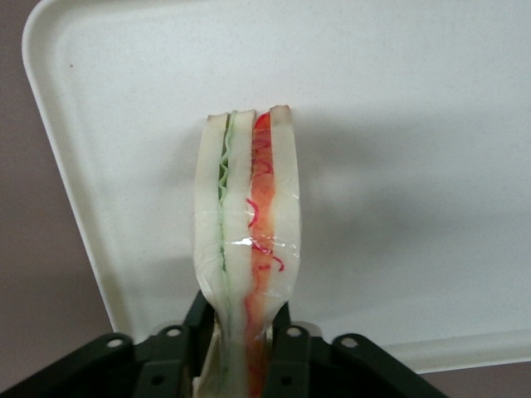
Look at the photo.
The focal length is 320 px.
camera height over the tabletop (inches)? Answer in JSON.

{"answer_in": 7.6}

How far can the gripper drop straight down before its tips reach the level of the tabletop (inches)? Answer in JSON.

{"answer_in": 2.1}

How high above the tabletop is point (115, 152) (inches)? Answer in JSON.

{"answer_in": 0.0}

